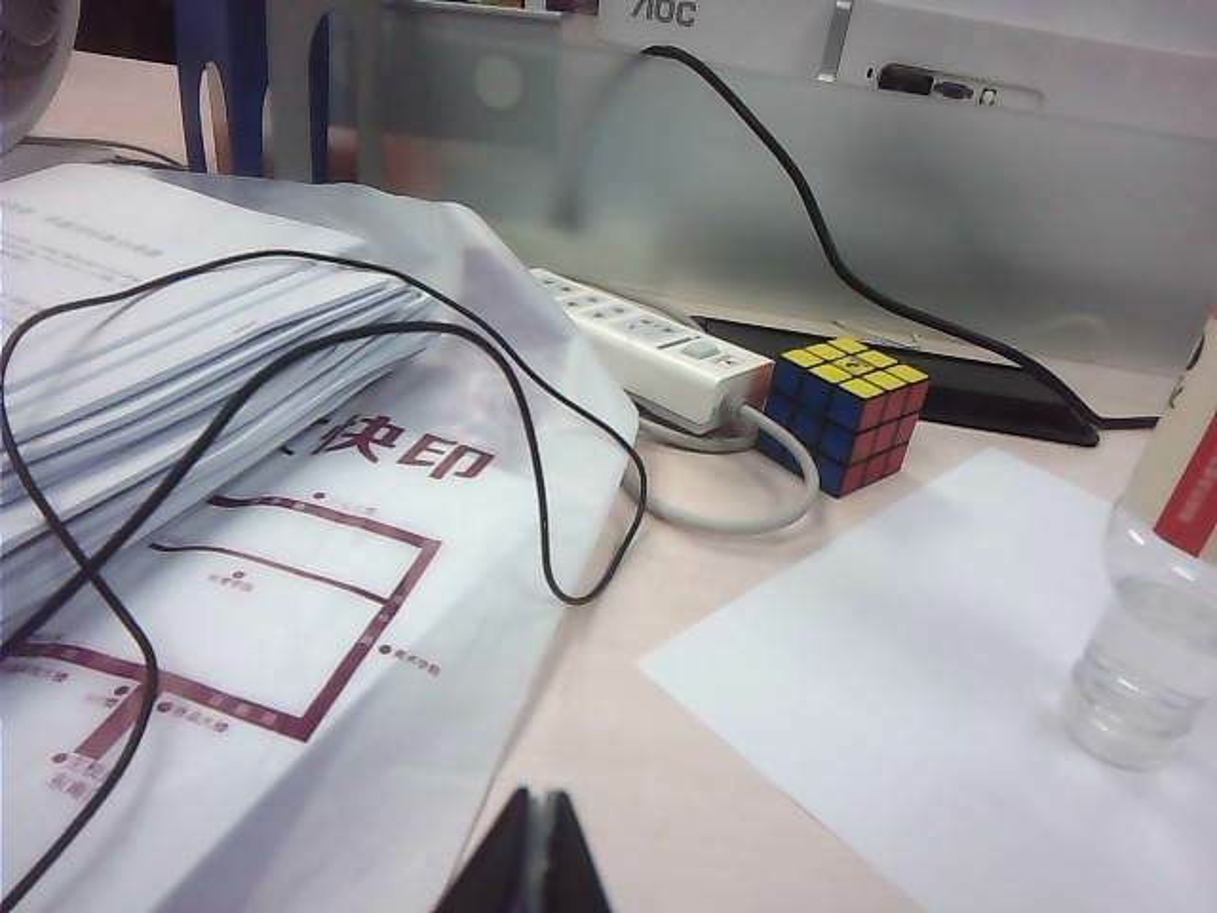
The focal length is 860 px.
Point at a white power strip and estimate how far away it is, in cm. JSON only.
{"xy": [695, 379], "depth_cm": 45.0}
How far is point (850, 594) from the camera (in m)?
0.375
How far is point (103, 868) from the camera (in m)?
0.210
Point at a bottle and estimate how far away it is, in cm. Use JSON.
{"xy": [1143, 683], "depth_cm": 29.2}
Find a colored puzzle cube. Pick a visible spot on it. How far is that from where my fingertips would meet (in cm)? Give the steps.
Where the fingertips would meet: pixel (540, 804), depth ~ 9.5 cm
Colored puzzle cube: pixel (843, 394), depth ~ 42.3 cm
Forward = object depth - fingertip depth = 42.3 - 9.5 = 32.8 cm
Right of the fingertips ~ 11.6 cm
Down from the fingertips ~ -6.9 cm
Distance = sqrt(forward**2 + right**2 + down**2) = sqrt(32.8**2 + 11.6**2 + (-6.9)**2) = 35.5 cm
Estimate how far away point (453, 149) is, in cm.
63.3
